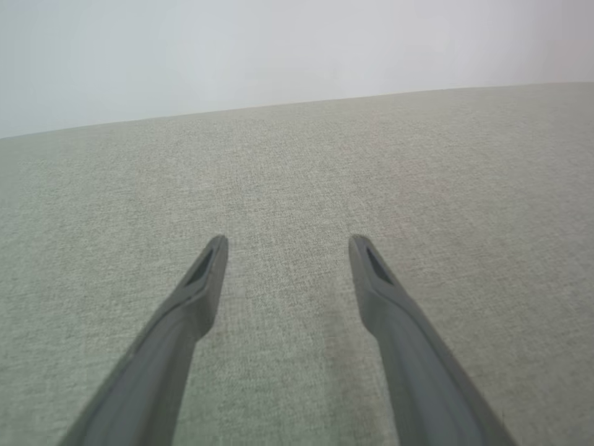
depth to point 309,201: 197 mm
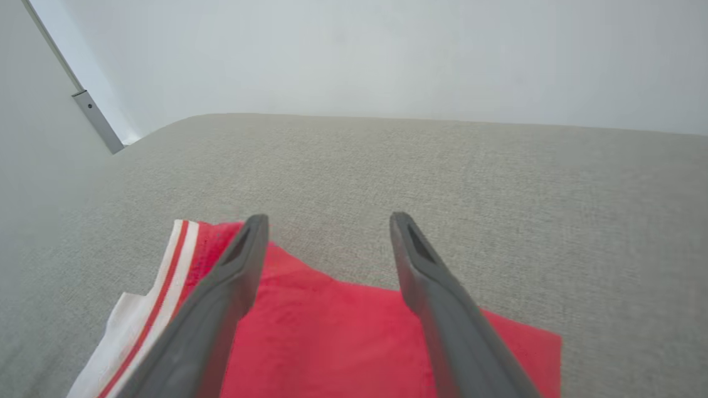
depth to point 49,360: 190 mm
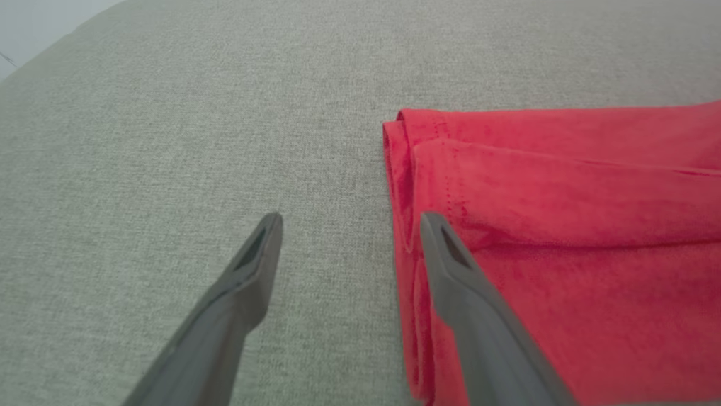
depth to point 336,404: 110 mm
